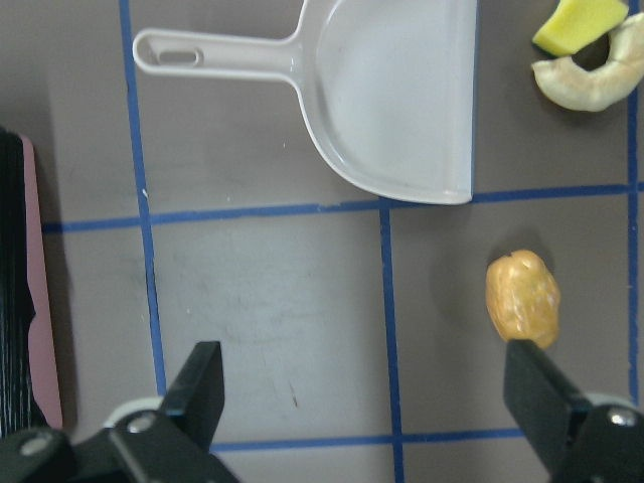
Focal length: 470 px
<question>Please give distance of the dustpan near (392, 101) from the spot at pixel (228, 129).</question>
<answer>about 6.3 inches</answer>
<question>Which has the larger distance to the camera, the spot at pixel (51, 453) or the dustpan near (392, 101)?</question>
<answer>the dustpan near (392, 101)</answer>
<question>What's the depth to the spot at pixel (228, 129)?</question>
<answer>about 18.1 inches</answer>
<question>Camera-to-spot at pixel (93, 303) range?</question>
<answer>about 19.0 inches</answer>
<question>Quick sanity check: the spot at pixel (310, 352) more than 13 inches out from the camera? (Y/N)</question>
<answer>Y</answer>
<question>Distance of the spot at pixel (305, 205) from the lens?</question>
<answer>about 18.3 inches</answer>
